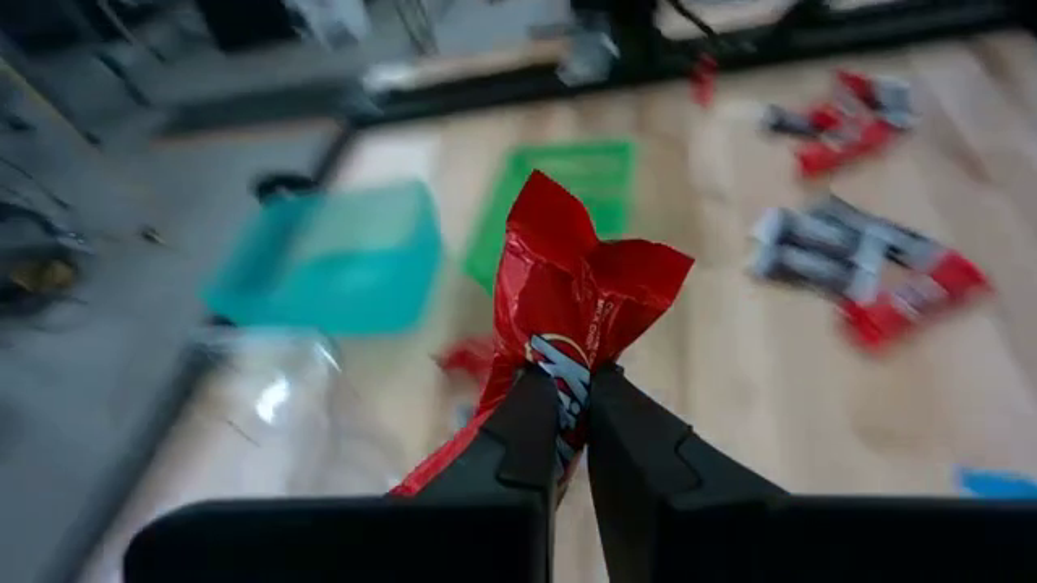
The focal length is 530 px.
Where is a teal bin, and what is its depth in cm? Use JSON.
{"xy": [329, 268], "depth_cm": 51.3}
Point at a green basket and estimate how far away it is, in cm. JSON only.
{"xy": [588, 167], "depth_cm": 45.7}
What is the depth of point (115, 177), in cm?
298.5
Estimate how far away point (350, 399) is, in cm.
40.2
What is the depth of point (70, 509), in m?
1.499
